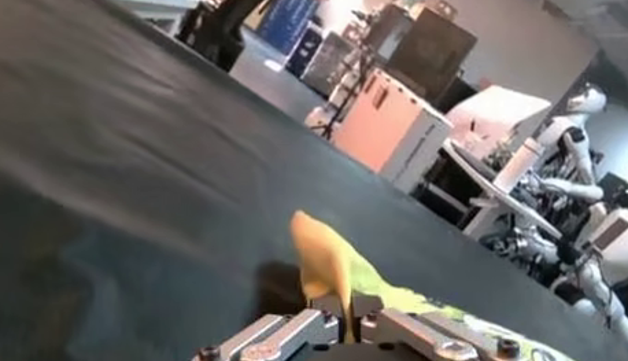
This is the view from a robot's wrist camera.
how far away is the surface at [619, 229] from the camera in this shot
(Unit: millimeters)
1879
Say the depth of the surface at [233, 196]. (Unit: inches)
12.8
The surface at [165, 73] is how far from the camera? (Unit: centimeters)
46.2
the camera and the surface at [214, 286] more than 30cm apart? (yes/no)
no
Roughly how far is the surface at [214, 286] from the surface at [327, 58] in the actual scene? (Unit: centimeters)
620.2
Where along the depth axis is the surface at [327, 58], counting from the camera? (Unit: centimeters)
618.8
